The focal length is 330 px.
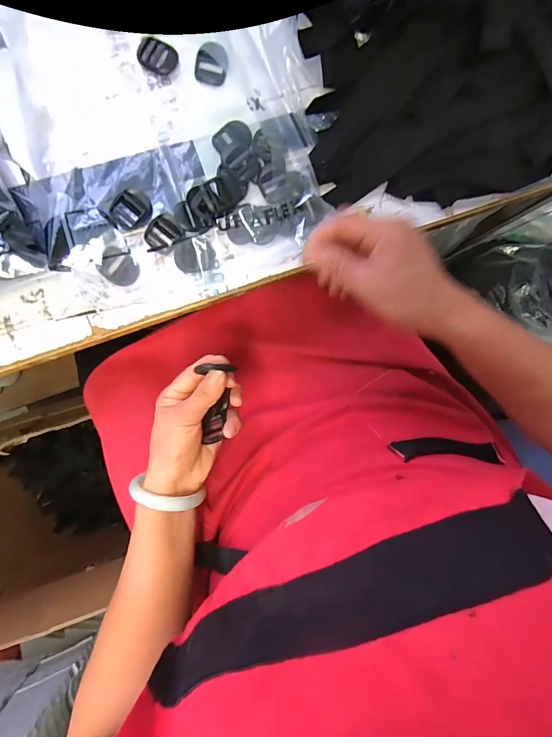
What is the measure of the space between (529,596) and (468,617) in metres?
0.029

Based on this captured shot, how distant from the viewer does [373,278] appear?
25.6cm

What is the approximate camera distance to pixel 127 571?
29.6cm

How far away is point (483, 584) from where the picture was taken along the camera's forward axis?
6.52 inches

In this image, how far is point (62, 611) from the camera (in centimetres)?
66.0

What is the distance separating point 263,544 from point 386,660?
108 millimetres

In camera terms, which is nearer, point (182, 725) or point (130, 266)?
point (182, 725)

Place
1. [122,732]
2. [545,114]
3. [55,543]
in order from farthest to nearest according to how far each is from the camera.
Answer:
[55,543], [545,114], [122,732]

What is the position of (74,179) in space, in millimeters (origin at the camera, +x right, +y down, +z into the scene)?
(-198, -186, 330)

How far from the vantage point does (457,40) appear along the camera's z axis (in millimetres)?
309

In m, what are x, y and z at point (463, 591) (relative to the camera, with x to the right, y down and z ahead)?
(0.095, 0.113, 0.169)

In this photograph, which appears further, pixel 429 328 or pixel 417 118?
pixel 417 118

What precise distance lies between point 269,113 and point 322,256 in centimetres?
19.4

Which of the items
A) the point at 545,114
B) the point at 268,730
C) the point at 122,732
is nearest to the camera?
the point at 268,730

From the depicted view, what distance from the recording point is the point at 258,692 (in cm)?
17.6

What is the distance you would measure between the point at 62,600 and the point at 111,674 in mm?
569

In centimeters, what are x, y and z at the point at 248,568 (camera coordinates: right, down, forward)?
(-2.0, 14.7, 24.6)

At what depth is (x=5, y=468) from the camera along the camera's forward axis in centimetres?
85.9

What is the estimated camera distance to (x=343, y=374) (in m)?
0.435

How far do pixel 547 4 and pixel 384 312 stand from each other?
0.300 m

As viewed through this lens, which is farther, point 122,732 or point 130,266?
point 130,266

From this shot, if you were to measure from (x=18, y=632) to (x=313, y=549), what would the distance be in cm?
71.0

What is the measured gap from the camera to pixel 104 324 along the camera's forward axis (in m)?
0.340
